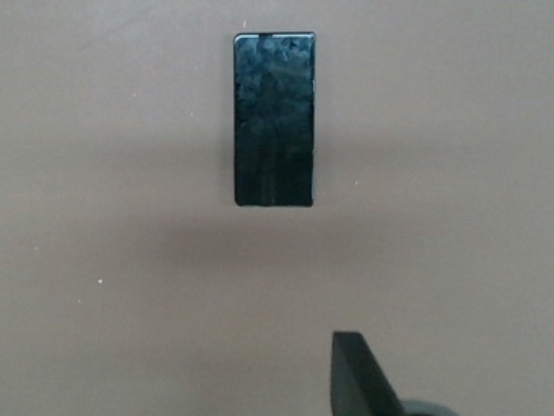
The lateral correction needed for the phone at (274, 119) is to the right.
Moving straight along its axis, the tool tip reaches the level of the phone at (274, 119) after 36.4 centimeters.
